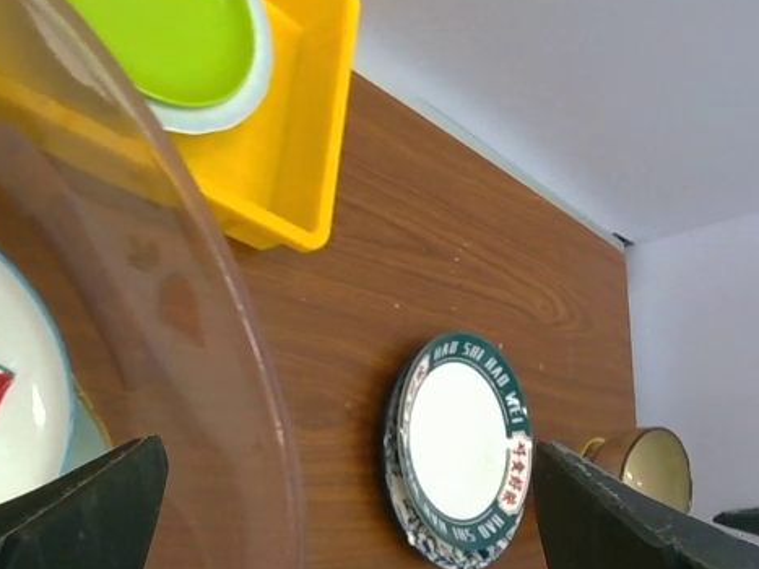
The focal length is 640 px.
Q: how far is the yellow tray at (x=267, y=171) in front of gripper along the direction its pointing
A: That'd be 0.357 m.
Q: Does the yellow tray at (x=267, y=171) appear on the left or right relative to the tool tip?
A: Easy: left.
